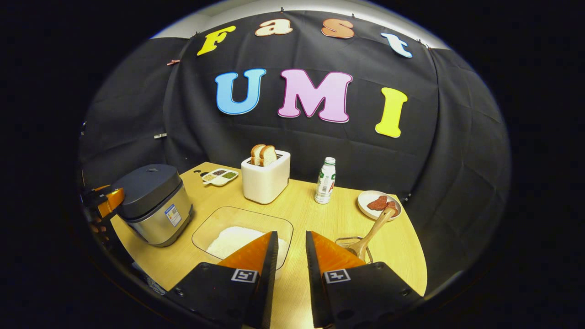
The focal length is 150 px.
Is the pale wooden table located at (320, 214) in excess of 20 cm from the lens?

Yes.

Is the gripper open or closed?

Open

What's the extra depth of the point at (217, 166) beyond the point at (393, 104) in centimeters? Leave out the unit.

23.4

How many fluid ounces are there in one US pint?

There are 16 US fluid ounces in one US pint.

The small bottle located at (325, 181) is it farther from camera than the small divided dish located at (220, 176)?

No.

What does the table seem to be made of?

Light-coloured wood

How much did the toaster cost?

The photo can't show what the toaster cost.

